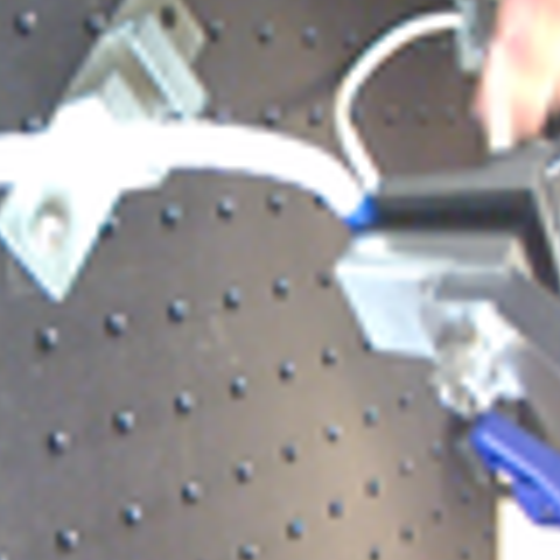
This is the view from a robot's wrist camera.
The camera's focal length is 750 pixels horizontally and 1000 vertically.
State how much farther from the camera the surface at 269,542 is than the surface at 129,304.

4.5 cm

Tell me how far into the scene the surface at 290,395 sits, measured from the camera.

29.2 cm

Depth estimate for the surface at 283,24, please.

28.7 cm

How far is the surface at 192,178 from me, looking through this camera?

25.7 cm

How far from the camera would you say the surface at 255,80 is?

27.7 cm

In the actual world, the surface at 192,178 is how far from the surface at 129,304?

4.1 cm

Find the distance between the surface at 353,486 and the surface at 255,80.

13.7 cm

